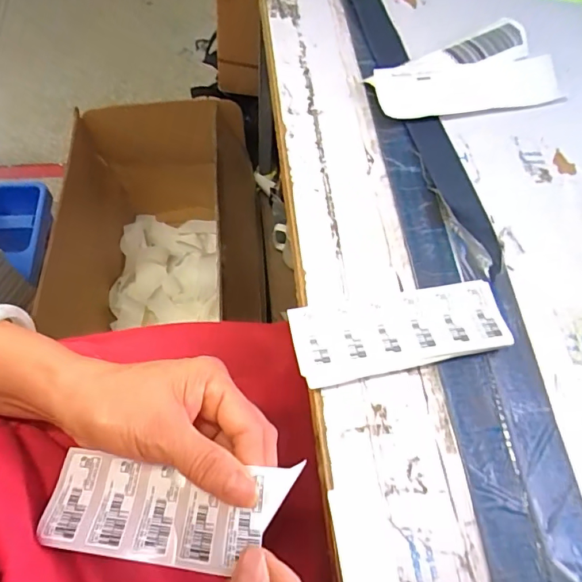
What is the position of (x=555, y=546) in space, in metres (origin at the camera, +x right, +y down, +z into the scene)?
(0.164, 0.159, 0.284)

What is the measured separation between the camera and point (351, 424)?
1.026 feet

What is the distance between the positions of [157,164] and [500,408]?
962 millimetres

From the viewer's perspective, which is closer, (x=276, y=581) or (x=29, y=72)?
(x=276, y=581)

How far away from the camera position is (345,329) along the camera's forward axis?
1.086 ft

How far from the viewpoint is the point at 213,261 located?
1141 millimetres

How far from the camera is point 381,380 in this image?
0.327 metres

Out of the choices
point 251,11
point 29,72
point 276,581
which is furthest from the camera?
point 29,72

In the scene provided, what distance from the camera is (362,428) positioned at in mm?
312

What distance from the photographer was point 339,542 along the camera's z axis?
28.0cm

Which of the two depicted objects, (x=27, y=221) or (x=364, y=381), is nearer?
(x=364, y=381)

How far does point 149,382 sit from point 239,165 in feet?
2.833

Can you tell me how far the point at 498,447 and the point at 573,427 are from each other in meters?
0.058

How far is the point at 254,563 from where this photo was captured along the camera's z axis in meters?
0.218

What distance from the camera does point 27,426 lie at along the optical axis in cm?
29.4

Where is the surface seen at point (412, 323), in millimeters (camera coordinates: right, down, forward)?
(89, 24, 336)

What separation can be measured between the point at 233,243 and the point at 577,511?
39.35 inches

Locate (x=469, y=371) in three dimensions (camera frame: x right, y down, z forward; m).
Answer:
(0.130, 0.058, 0.333)

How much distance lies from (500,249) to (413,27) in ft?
1.052

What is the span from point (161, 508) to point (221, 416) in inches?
2.29

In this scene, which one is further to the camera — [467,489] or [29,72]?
[29,72]

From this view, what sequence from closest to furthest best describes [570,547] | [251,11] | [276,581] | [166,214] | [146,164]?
[276,581] < [570,547] < [251,11] < [146,164] < [166,214]

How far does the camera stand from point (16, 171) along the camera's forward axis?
130.7 centimetres
